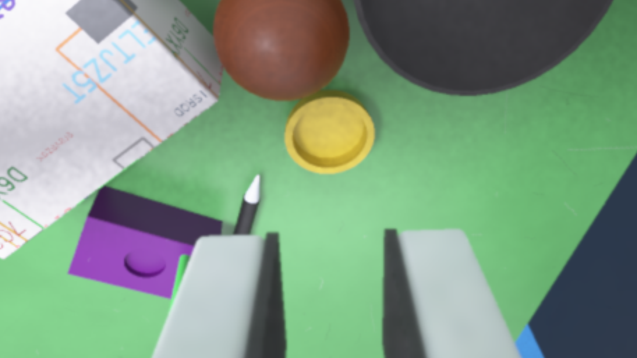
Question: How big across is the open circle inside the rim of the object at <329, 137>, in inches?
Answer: 1.7

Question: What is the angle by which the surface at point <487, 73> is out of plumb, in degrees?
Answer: 35

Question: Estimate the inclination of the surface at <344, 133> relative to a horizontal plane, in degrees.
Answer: 0

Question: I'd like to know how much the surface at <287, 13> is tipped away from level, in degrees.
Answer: 37

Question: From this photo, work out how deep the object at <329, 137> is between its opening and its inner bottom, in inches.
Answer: 0.4

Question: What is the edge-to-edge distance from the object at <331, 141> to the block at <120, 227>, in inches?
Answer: 2.8

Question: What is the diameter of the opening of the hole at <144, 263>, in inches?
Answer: 0.9

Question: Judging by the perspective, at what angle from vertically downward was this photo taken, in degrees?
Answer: 37

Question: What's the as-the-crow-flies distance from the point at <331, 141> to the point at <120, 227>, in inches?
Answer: 5.0

